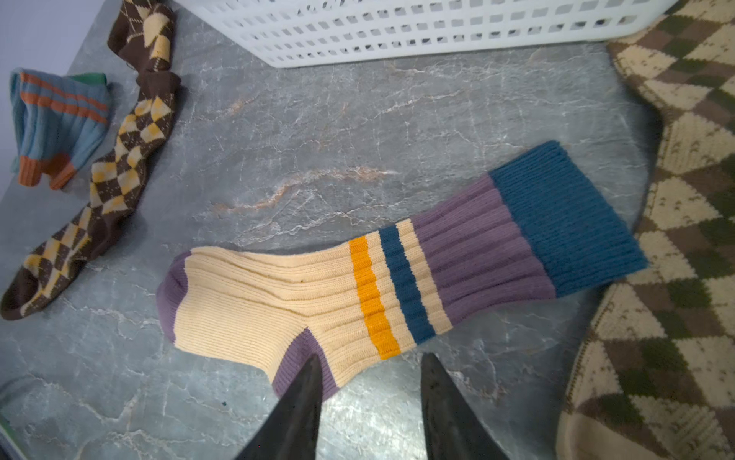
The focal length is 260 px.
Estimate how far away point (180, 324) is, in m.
0.21
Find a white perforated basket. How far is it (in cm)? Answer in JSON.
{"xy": [294, 34], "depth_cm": 19.0}
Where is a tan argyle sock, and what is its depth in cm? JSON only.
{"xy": [649, 404], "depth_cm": 11.2}
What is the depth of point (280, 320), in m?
0.18
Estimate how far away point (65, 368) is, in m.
0.24
